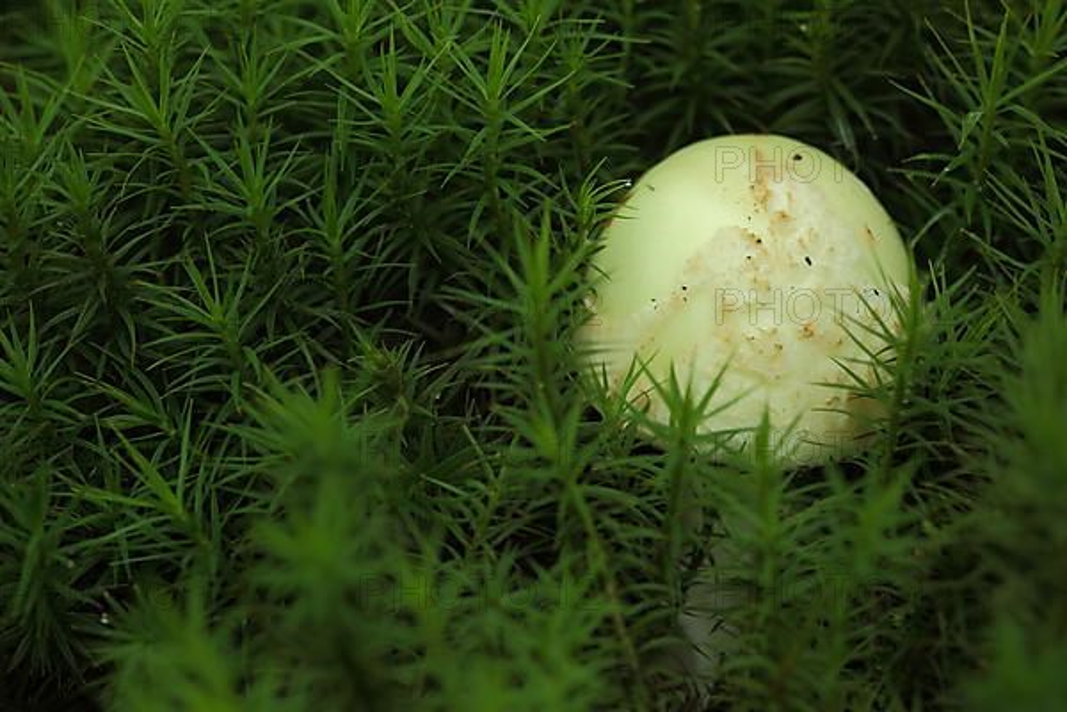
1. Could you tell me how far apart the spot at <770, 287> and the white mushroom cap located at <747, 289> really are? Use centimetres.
0.3 centimetres
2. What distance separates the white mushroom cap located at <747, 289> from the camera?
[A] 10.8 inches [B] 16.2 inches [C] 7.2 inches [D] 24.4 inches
A
